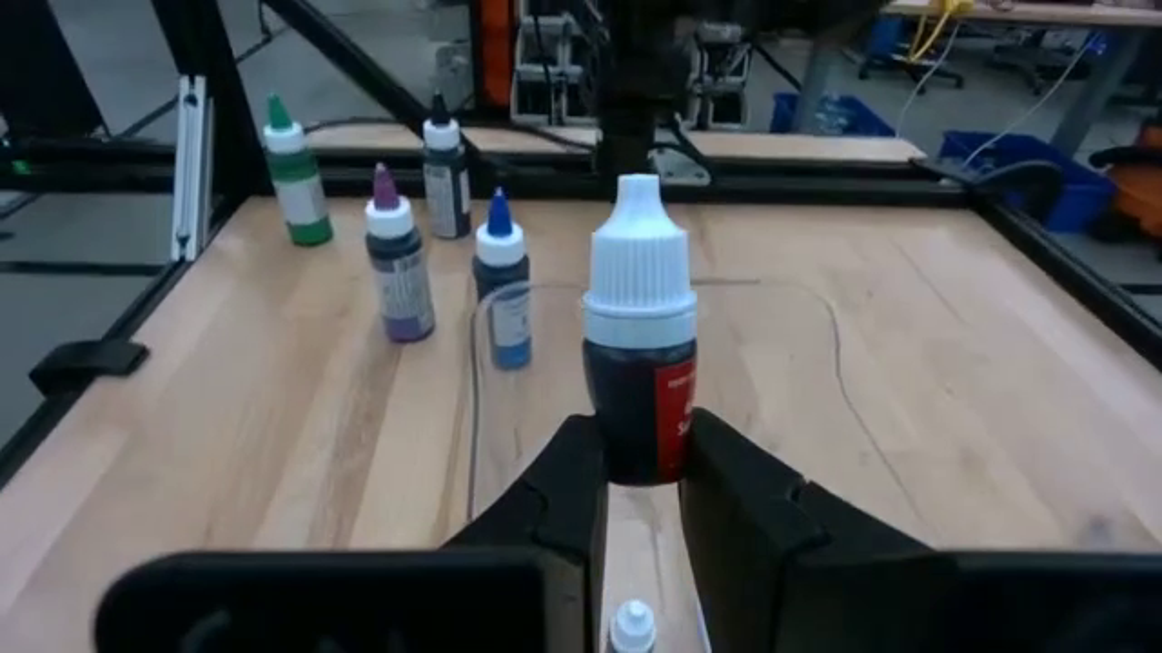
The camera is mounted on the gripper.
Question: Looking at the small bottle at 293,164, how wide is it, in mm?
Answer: approx. 35 millimeters

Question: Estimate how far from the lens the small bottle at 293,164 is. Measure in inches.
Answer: approx. 17.6 inches

